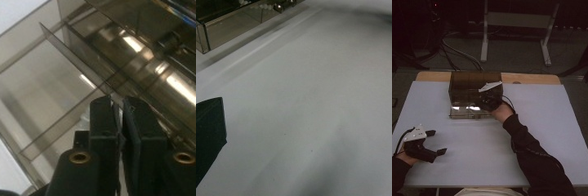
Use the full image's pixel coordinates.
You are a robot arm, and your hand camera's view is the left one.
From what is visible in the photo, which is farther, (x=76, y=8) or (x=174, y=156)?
(x=76, y=8)

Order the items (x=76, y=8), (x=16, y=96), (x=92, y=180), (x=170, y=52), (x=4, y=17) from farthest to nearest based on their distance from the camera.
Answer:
(x=4, y=17) → (x=16, y=96) → (x=76, y=8) → (x=170, y=52) → (x=92, y=180)

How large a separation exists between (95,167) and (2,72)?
0.183m

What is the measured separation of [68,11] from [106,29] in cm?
4.2

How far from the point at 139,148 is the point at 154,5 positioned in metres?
0.073

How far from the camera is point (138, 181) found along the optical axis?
3.03 inches

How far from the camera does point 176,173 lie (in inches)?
2.50

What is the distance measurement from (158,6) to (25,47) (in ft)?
0.356

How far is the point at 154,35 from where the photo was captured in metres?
0.130

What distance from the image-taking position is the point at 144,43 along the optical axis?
0.141 meters

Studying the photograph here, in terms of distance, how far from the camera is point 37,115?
0.653 feet

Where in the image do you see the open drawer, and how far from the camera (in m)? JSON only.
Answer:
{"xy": [20, 90], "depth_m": 0.213}

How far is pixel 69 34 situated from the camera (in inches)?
8.02

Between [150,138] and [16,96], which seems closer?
[150,138]

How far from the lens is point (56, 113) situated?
0.199 meters

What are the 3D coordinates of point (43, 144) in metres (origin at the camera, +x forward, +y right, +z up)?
(0.180, -0.039, -0.033)

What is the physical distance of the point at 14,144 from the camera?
18.7 centimetres

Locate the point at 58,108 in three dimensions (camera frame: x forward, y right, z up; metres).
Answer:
(0.202, -0.031, -0.008)
